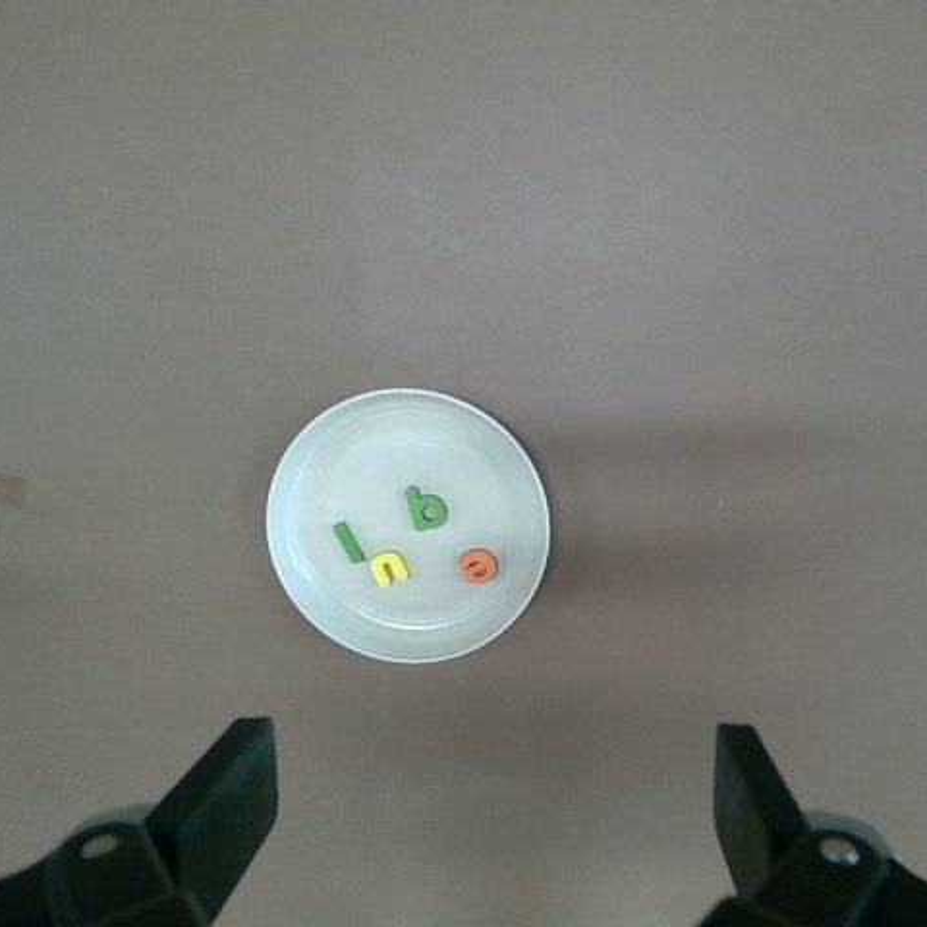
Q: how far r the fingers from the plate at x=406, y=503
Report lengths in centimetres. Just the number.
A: 39
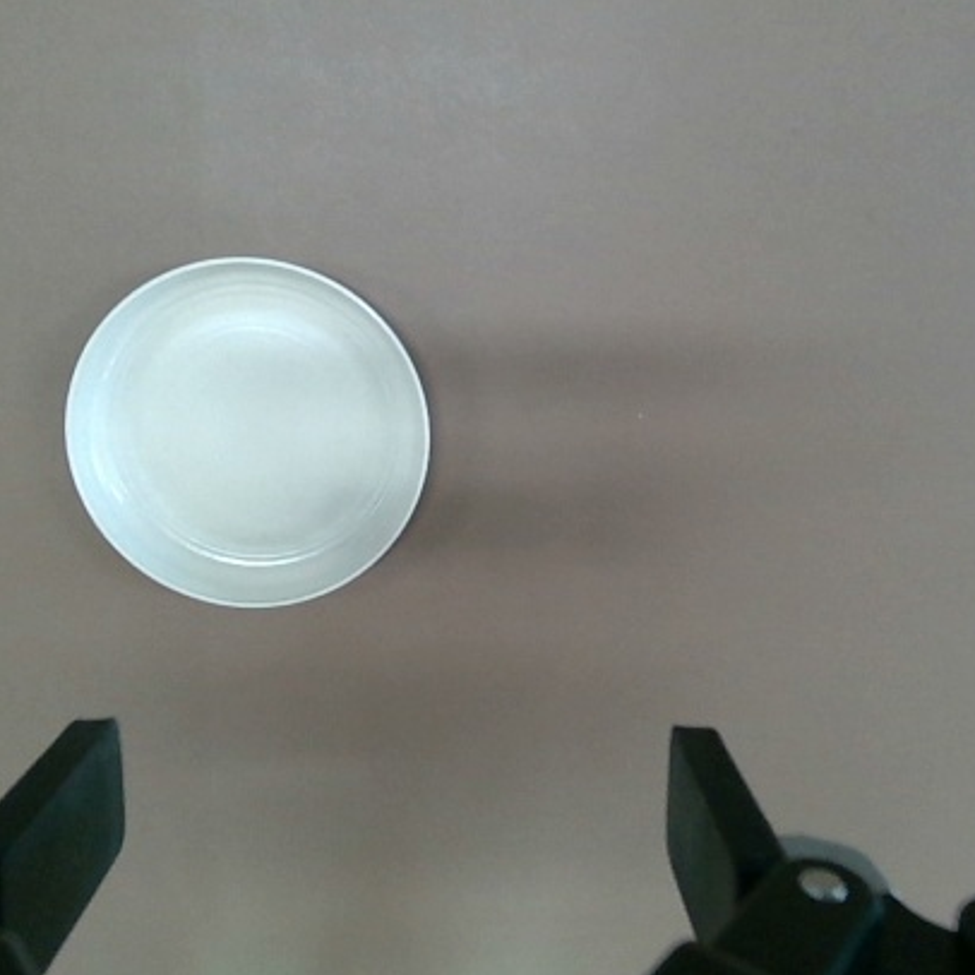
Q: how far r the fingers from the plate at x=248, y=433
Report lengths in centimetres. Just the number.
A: 39
